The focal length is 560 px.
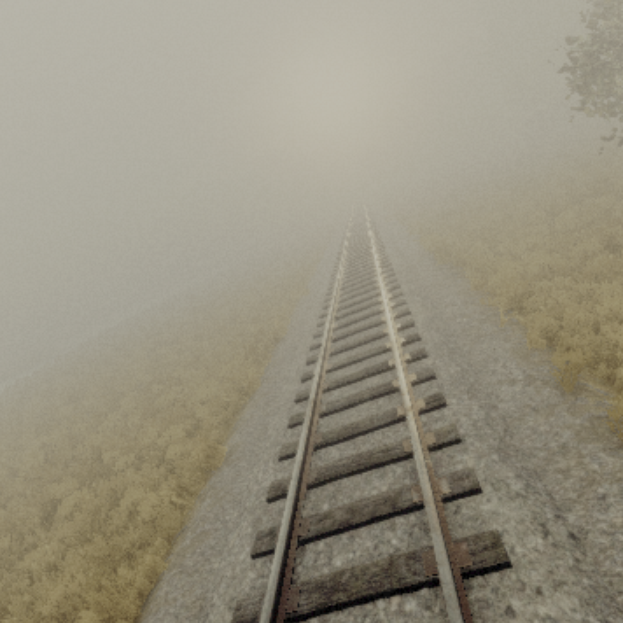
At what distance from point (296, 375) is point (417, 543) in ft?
22.5

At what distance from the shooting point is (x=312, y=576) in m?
5.75

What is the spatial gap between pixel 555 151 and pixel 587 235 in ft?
94.1

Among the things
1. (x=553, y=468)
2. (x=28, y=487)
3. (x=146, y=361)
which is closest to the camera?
(x=553, y=468)

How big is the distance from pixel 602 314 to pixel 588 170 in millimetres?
17981

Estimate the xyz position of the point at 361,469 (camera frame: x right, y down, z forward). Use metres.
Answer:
(0.54, 1.86, 7.24)

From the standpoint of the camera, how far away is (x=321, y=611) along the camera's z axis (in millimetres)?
5205

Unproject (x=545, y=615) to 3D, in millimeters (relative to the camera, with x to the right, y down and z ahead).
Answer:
(1559, 2044, 4429)

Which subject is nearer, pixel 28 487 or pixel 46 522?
pixel 46 522

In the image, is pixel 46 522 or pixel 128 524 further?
pixel 46 522

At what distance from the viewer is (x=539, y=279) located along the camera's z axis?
519 inches

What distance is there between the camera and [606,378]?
27.5 feet

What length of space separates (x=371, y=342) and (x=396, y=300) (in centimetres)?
311

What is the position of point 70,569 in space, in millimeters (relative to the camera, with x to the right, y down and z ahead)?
(-3492, 3647, 8204)

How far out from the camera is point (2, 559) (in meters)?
10.2

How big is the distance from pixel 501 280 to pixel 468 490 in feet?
26.3

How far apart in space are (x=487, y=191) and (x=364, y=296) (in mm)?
17931

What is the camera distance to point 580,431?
263 inches

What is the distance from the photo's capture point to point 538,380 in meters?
8.19

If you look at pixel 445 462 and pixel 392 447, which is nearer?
pixel 445 462

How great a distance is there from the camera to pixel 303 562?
236 inches

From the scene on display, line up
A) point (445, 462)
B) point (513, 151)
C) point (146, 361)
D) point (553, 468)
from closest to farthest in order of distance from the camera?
point (553, 468), point (445, 462), point (146, 361), point (513, 151)

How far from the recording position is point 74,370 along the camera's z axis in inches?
1250
